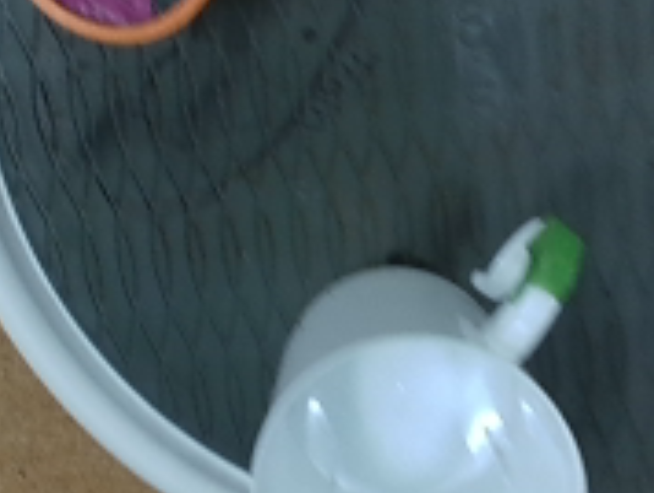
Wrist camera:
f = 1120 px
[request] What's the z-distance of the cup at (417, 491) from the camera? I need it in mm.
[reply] about 287 mm
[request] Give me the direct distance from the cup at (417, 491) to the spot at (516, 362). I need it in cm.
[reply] about 5.7 cm
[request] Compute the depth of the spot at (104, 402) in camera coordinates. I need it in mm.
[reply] about 320 mm
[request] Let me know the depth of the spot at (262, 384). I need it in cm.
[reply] about 32.8 cm
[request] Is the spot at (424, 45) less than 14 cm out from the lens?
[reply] no
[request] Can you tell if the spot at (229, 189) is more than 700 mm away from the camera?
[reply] no
